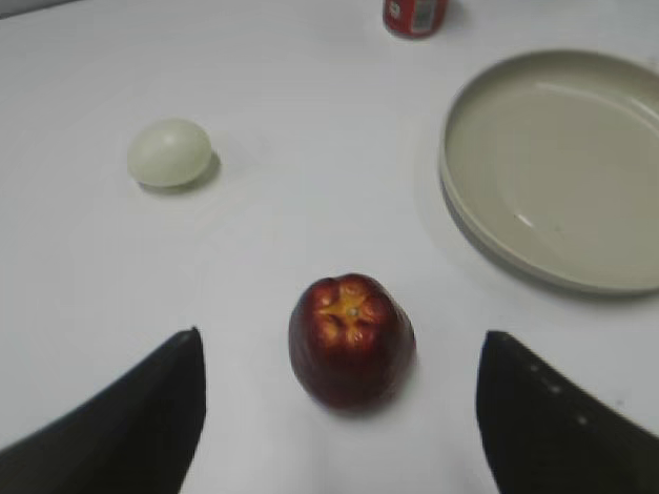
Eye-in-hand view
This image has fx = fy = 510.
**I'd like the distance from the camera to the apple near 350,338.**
~9.8 inches.

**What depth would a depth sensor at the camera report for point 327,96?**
~15.8 inches.

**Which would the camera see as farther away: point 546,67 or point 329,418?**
Point 546,67.

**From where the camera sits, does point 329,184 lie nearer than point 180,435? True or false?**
False.

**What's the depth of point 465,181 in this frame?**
~14.2 inches.

